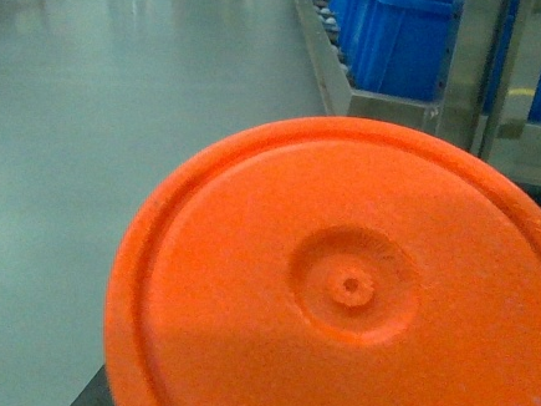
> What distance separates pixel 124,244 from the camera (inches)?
Roughly 2.7 in.
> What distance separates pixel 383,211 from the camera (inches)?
Roughly 2.8 in.
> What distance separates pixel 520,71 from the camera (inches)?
Roughly 26.8 in.
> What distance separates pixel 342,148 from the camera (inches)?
Roughly 2.8 in.
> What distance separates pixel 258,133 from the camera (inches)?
Roughly 2.8 in.
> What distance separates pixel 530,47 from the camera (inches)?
Roughly 26.2 in.
